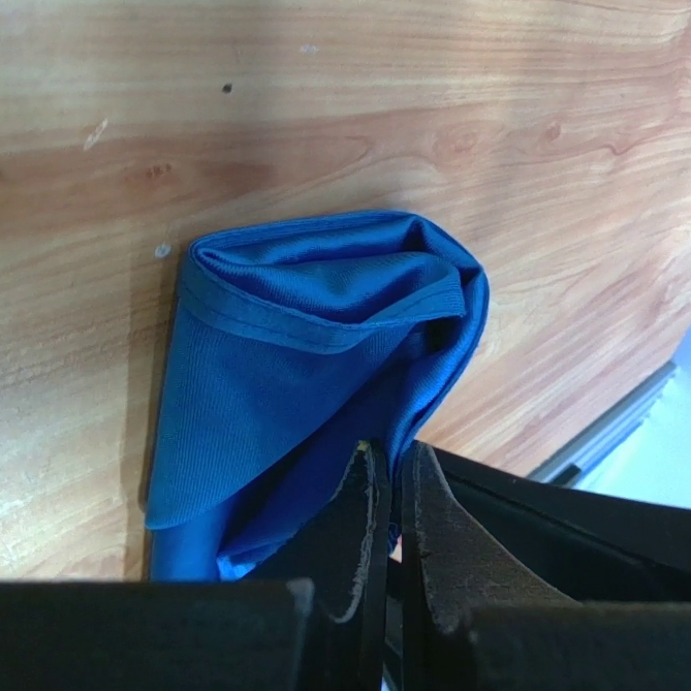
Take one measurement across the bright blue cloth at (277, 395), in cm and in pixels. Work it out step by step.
Actual span ≈ 5.6 cm
Edge pixels: (166, 380), (426, 417)
Span in pixels = √((426 − 166)² + (417 − 380)²) = 263 px
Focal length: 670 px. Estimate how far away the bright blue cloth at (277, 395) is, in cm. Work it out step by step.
Distance from the camera = focal length × actual span / span in pixels = 670 × 5.6 / 263 = 14.3 cm
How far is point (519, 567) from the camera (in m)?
0.077
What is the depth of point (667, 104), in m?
0.263
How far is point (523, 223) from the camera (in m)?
0.230
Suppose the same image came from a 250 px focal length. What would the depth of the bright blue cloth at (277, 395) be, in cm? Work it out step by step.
Distance from the camera = focal length × actual span / span in pixels = 250 × 5.6 / 263 = 5.3 cm
